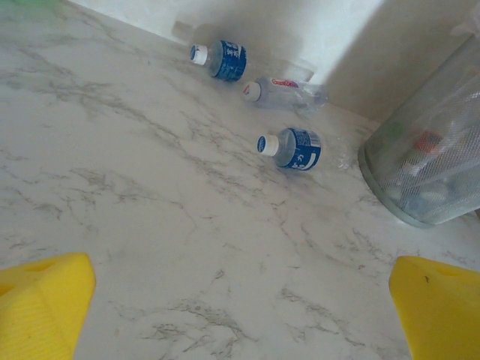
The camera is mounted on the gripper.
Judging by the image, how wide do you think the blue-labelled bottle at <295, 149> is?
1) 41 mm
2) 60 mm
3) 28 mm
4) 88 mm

2) 60 mm

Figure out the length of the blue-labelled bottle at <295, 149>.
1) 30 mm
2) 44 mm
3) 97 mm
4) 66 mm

3) 97 mm

